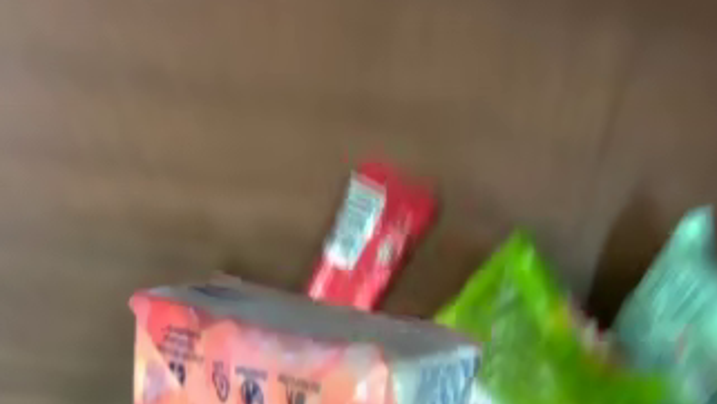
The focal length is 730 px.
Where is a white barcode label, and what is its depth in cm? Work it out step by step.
Pixel: (360, 213)
Opposite edges: (339, 268), (370, 184)
Apparent size = √((370 − 339)² + (268 − 184)²) = 90 px
True size ≈ 3.6 cm
Depth = focal length × true size ÷ apparent size = 730 × 3.6 ÷ 90 = 29.2 cm
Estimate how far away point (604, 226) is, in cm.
30.7
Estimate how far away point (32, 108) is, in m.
0.27
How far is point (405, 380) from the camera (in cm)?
8.8
